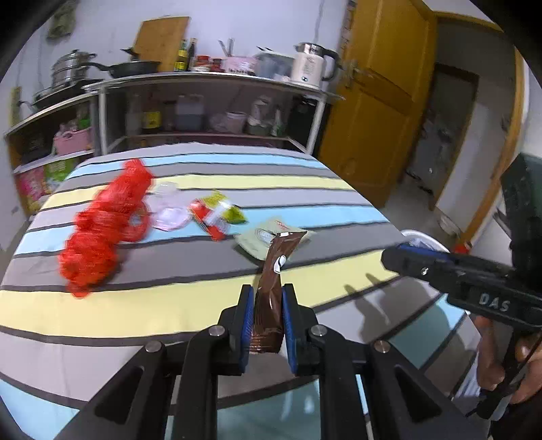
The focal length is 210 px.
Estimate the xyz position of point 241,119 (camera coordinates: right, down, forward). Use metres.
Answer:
(-0.157, -0.660, 1.040)

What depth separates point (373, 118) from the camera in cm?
100.3

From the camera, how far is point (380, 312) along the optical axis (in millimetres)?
172

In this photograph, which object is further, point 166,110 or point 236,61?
point 166,110

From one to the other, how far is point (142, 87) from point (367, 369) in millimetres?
1290

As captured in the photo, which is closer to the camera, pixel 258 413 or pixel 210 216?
pixel 258 413

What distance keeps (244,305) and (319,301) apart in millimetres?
98

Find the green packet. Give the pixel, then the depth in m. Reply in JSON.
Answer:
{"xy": [262, 238], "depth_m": 0.213}

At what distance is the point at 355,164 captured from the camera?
1.202 m

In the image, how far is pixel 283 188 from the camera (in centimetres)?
32.8

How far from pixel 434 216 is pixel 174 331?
272.5 centimetres

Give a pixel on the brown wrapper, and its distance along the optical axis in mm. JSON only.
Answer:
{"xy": [272, 290], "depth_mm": 122}

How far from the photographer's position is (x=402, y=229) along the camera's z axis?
1.421 meters

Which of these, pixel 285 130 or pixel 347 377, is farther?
pixel 285 130

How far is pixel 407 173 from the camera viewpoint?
252.3cm

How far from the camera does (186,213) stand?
0.229 metres

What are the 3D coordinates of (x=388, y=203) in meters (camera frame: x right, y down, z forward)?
(1.161, -0.314, 1.753)

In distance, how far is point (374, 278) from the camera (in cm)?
20.8

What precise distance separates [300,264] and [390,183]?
1619 mm
